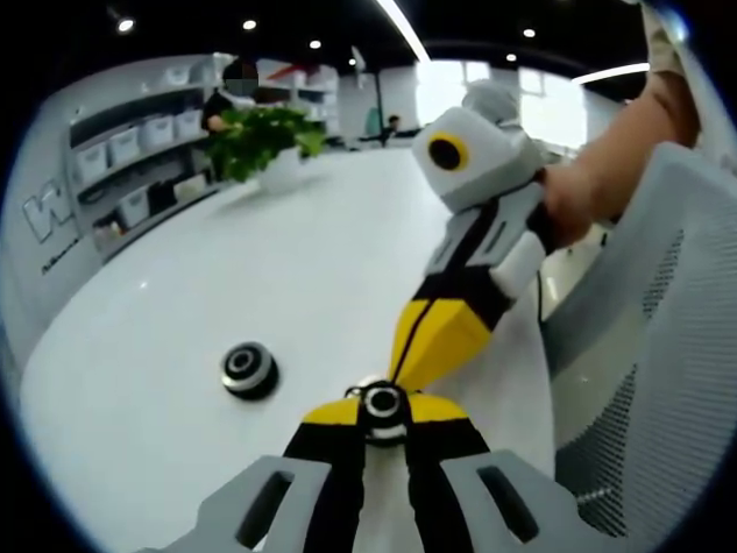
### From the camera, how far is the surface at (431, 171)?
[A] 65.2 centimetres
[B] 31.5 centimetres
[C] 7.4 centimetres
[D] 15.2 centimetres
D

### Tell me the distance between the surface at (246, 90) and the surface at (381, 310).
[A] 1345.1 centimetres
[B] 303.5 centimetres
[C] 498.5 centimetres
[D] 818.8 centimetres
B

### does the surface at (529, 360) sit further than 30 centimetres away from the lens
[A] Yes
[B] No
B

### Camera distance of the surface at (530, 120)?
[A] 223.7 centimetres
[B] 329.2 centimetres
B

